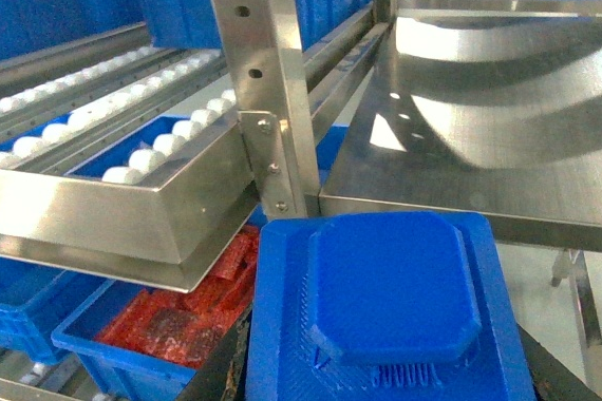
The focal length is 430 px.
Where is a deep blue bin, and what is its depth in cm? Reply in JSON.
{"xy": [386, 354], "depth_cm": 6.2}
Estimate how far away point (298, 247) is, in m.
0.080
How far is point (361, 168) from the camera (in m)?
0.517
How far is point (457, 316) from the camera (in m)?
0.066
